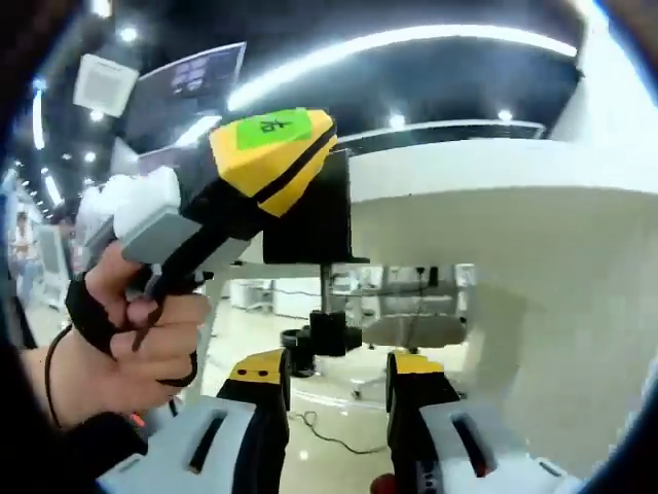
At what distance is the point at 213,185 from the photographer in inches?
2.49

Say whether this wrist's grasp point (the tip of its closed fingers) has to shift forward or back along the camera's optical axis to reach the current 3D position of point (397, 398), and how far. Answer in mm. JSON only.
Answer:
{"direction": "back", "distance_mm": 66}

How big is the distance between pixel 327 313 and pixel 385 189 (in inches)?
2.86

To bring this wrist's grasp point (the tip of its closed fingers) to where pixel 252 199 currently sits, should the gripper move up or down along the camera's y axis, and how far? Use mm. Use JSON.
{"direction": "up", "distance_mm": 75}

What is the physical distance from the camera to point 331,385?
1151mm

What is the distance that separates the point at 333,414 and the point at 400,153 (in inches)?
45.00

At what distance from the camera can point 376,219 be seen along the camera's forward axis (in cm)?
11.8

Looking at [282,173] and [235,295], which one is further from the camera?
[235,295]

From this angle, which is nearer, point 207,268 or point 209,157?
point 209,157

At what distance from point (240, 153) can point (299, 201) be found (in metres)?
0.04

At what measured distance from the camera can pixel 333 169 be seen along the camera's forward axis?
3.85 inches

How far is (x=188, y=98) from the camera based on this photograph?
1.823 ft

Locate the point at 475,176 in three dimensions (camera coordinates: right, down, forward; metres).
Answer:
(0.057, -0.029, 0.075)

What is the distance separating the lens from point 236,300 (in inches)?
145.70

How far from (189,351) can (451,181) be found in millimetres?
161

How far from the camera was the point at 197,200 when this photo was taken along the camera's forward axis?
0.209 ft

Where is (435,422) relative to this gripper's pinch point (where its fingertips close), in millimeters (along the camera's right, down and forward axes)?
(18, -2, -82)

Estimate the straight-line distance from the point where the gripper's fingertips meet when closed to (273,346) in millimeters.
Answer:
2166

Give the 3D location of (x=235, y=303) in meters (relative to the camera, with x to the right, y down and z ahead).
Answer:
(-1.972, 1.061, 3.708)

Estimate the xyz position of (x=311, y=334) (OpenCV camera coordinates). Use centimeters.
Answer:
(-1.6, 5.0, 11.5)

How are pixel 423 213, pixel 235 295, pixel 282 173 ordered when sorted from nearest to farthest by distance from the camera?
pixel 282 173 → pixel 423 213 → pixel 235 295

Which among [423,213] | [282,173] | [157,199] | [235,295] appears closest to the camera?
[157,199]

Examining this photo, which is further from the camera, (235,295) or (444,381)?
(235,295)

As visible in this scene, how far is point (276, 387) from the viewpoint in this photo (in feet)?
0.23

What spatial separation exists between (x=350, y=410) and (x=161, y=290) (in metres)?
1.13

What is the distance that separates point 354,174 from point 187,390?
0.71 metres

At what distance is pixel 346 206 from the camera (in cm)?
9.4
